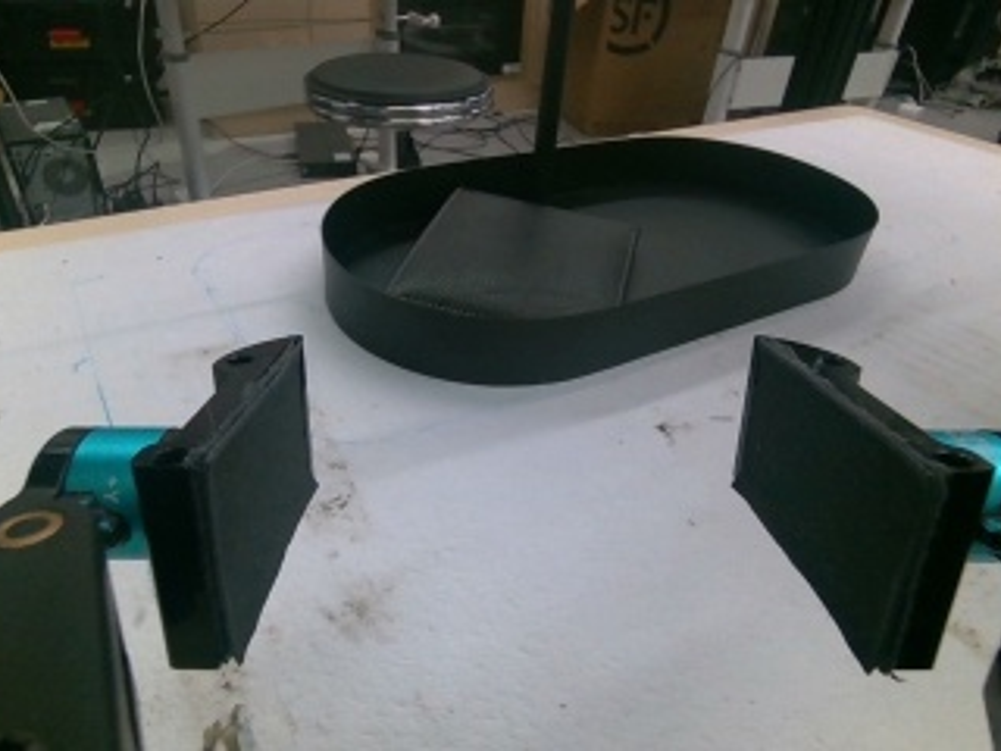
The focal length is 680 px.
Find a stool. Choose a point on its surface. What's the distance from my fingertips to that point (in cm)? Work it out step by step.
Where the fingertips would meet: pixel (524, 420), depth ≈ 11.4 cm
Stool: pixel (395, 92), depth ≈ 107.4 cm
Ahead = object depth − fingertip depth = 107.4 − 11.4 = 96.0 cm
Right of the fingertips ≈ -12.2 cm
Down from the fingertips ≈ -45.7 cm
Straight-line distance = √(ahead² + right² + down²) = √(96.0² + (-12.2)² + (-45.7)²) = 107.0 cm
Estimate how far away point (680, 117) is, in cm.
262.1
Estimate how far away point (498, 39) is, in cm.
264.1
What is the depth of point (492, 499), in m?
0.21
